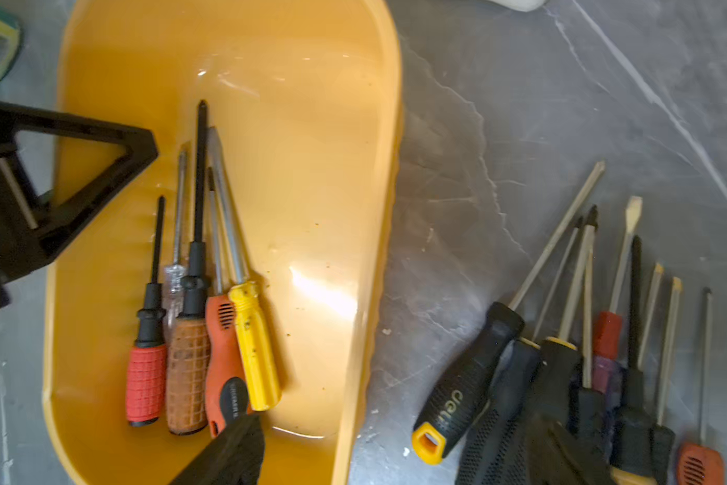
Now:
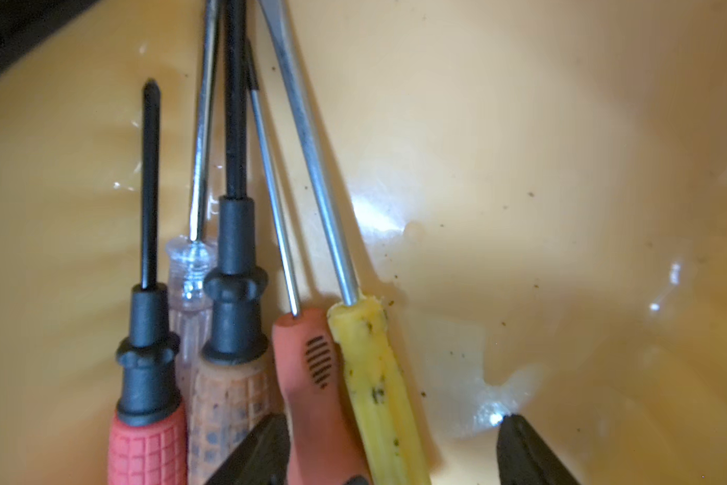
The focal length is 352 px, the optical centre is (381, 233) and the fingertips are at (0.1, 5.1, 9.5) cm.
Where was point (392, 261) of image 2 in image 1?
[265, 264]
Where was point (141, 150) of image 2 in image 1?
[155, 225]
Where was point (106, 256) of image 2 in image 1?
[134, 271]
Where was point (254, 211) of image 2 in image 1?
[205, 248]
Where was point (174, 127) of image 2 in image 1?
[169, 214]
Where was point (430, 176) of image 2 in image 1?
[278, 221]
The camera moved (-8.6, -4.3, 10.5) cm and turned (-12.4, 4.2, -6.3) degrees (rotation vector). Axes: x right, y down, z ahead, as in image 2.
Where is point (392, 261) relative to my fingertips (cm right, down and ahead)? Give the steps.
In image 1: (265, 264)
Lens distortion: small
Corrected for the turn = (265, 264) rotated by (12.4, -4.2, 6.3) degrees = (236, 172)
Parallax in x = 236 - 392 = -156 px
Pixels from centre = 236 - 381 = -145 px
Depth = (focal length · move right - pixels from centre · move ahead) / parallax = (352 · (-8.6) - (-145) · 10.5) / (-156) = (-3027.2 - (-1522.5)) / (-156) = -1504.7 / (-156) = 9.6 cm
Right of the camera = (x - centre x) · depth / focal length = (392 - 381) · 9.6 / 352 = 0.3 cm
Down from the camera = (y - centre y) · depth / focal length = (261 - 233) · 9.6 / 352 = 0.8 cm
From the fingertips = (right, down, depth) - fingertips = (0.3, 0.8, 9.6) - (0.1, 5.1, 9.5) = (0.2, -4.3, 0.1) cm
Is that point where the fingertips would close? no
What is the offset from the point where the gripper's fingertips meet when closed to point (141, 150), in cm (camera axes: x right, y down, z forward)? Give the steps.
In image 1: (155, 225)
Lens distortion: small, but non-square pixels can throw off triangulation
Estimated depth ≈ 9.1 cm
Right of the camera = (x - centre x) · depth / focal length = (141 - 381) · 9.1 / 352 = -6.2 cm
Down from the camera = (y - centre y) · depth / focal length = (150 - 233) · 9.1 / 352 = -2.1 cm
From the fingertips = (right, down, depth) - fingertips = (-6.2, -2.1, 9.1) - (0.1, 5.1, 9.5) = (-6.3, -7.2, -0.4) cm
Is that point where the fingertips would close? no
